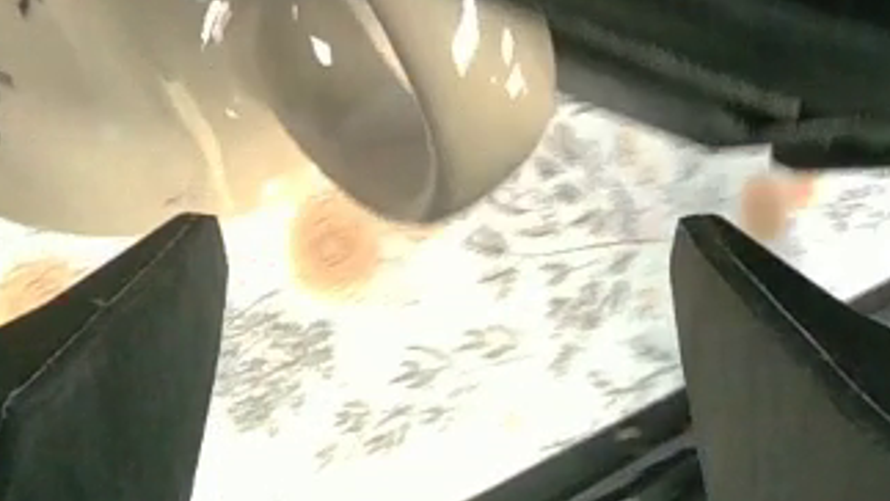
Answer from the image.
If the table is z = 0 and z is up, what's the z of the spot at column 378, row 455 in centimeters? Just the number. 0.0
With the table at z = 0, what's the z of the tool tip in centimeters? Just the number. 22.4
